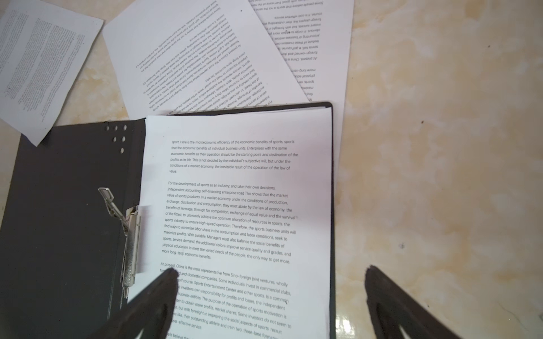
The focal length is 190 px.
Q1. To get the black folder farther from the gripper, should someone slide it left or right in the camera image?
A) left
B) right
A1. A

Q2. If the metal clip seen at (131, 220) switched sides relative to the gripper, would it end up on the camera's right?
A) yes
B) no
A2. A

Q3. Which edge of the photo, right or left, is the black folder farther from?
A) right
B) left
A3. A

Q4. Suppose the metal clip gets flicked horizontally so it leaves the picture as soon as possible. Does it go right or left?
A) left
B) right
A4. A

